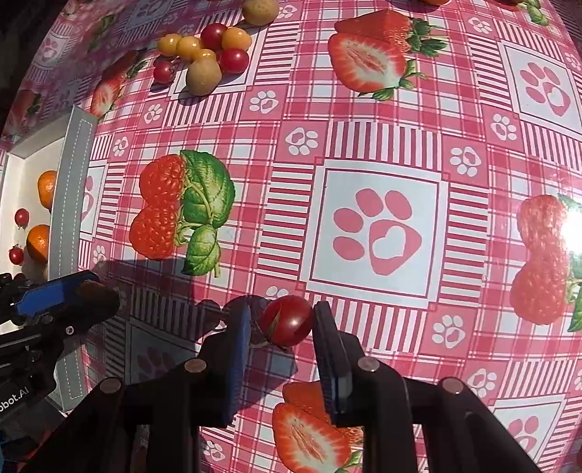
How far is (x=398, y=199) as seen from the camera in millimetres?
145

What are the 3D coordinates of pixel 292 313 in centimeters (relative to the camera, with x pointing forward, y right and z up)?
(11.4, 0.1, -3.2)

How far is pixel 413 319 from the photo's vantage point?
0.14 m

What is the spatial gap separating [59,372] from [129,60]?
0.32 m

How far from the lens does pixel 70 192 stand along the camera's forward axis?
0.20m

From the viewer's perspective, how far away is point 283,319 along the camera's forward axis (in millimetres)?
113

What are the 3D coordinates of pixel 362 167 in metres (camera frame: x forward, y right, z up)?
(0.151, 0.040, 0.038)

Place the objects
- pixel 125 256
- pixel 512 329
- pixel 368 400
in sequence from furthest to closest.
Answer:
pixel 125 256 > pixel 512 329 > pixel 368 400

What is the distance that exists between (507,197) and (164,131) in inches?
9.38

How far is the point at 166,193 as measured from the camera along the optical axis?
186 mm

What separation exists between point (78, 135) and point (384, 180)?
262 mm

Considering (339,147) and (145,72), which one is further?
(145,72)

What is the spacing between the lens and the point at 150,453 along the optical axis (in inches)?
1.60

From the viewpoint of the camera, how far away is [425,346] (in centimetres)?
13.4

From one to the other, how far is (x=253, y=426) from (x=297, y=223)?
0.13 m

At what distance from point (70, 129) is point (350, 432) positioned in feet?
1.06

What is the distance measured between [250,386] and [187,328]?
0.181ft

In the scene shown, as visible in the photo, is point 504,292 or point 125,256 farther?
point 125,256

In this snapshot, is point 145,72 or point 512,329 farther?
point 145,72

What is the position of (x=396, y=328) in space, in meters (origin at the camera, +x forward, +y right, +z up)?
(0.138, 0.056, -0.048)

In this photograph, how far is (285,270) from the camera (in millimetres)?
159

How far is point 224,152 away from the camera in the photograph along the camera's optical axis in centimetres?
17.6

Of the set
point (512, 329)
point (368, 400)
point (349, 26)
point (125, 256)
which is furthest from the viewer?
point (125, 256)
